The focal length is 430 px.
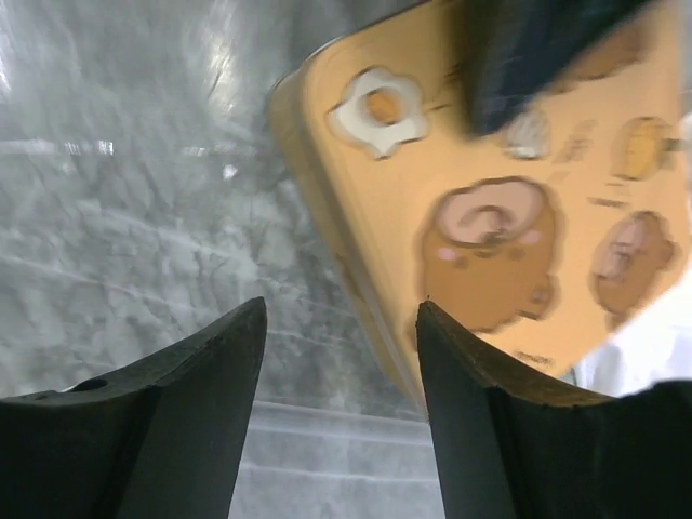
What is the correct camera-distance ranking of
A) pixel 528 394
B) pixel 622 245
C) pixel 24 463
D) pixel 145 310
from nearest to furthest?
pixel 24 463
pixel 528 394
pixel 145 310
pixel 622 245

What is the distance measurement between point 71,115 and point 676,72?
265 millimetres

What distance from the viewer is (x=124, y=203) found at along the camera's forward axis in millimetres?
174

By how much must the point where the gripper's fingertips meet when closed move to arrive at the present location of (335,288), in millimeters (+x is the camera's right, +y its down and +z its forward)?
(-4, -2, 71)

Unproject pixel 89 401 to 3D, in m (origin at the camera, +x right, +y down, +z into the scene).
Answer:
(-0.038, 0.021, 0.061)

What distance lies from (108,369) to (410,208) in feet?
0.485

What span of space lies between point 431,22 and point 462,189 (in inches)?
2.40

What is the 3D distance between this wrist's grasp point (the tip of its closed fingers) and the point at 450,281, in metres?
0.053

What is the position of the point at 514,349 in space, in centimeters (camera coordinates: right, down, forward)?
(7.5, 4.3, 19.8)

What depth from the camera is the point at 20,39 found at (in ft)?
0.493

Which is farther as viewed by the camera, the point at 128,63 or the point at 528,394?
the point at 128,63

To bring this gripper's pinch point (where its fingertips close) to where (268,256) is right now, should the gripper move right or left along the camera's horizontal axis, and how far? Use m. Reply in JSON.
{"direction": "left", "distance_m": 0.035}

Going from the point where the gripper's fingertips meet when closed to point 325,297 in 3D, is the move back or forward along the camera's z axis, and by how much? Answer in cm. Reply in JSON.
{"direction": "forward", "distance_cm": 7.0}

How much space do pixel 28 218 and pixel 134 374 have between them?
0.120 m

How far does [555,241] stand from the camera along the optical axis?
19.4 centimetres

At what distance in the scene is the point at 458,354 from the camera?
95mm

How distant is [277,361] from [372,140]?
0.410 feet

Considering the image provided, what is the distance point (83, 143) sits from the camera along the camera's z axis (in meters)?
0.164

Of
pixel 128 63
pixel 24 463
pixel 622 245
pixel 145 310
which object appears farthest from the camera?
pixel 622 245

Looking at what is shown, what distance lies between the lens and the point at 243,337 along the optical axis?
12.1 cm

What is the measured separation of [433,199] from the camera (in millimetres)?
163

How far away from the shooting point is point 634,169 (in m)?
0.203

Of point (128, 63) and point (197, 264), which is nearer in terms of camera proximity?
point (128, 63)

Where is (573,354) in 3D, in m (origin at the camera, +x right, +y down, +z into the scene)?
(0.111, 0.049, 0.214)

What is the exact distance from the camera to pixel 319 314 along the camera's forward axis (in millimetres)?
220

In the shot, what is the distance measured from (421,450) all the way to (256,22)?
0.254m

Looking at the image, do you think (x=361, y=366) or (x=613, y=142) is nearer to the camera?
(x=613, y=142)
